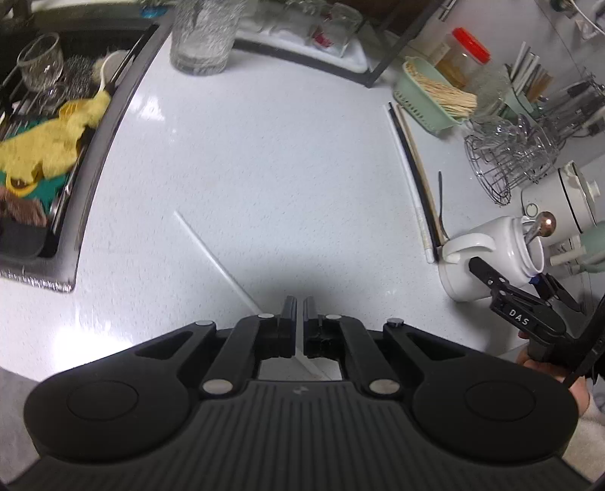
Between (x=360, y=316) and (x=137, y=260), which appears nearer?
(x=137, y=260)

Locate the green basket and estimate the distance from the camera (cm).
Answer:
(427, 102), 37.6 cm

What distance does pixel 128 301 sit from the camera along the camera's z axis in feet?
0.619

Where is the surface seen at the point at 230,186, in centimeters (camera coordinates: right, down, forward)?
(-6.7, -4.9, 25.7)

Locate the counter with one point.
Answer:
[265, 151]

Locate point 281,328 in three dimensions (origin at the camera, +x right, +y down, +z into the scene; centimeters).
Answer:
(-0.8, 3.4, 10.3)

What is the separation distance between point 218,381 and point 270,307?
0.177 metres

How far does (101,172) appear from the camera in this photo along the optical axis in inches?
8.17

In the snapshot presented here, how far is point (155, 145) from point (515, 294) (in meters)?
0.380

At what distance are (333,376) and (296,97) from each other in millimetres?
323

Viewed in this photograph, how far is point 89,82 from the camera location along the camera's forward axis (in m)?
0.269

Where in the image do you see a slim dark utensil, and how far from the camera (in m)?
(441,196), 0.386 m

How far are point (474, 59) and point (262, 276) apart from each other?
537mm

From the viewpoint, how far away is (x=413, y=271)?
316 mm

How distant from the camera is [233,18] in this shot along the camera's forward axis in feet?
0.775

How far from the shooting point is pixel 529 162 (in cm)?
45.7

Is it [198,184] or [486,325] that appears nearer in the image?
[198,184]

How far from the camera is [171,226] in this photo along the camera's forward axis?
22.2 centimetres

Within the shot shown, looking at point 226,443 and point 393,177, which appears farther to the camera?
point 393,177

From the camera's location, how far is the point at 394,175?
0.356 metres
